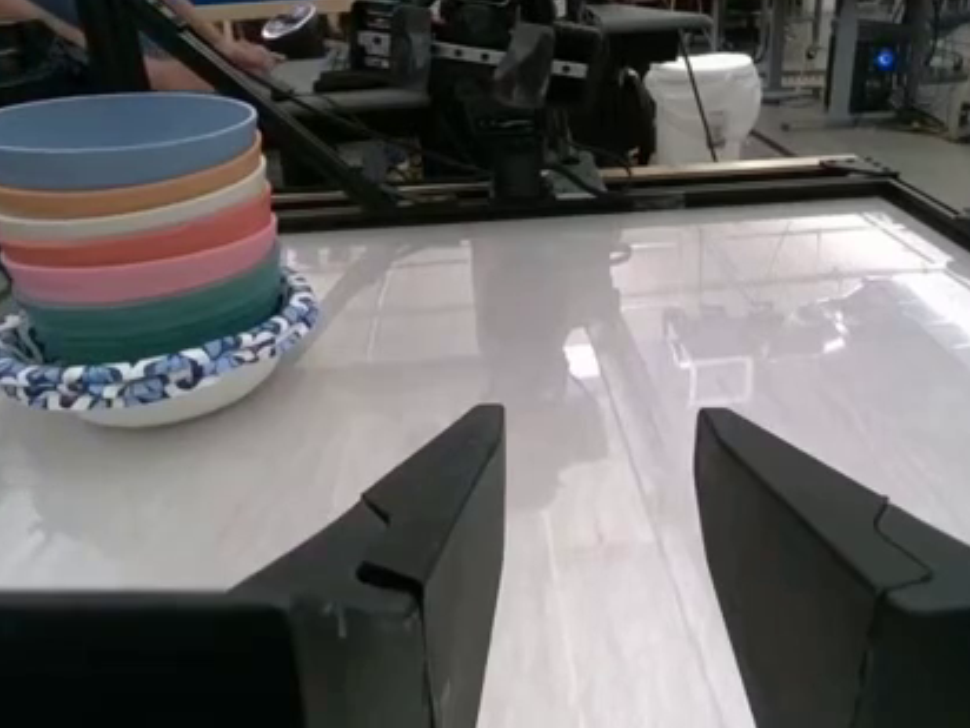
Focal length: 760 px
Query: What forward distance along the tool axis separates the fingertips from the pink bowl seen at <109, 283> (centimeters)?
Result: Approximately 27.7 cm.
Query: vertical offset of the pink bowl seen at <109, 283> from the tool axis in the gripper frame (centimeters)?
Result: The gripper's vertical error to the pink bowl seen at <109, 283>, expressed in its own frame, is 7.0 cm down.
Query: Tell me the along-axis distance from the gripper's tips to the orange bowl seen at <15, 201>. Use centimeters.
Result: 27.1 cm along the approach axis.
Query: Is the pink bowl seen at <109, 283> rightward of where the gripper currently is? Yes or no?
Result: No
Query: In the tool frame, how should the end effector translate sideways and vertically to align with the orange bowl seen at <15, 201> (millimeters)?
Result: You'd move 262 mm to the left and 25 mm down.
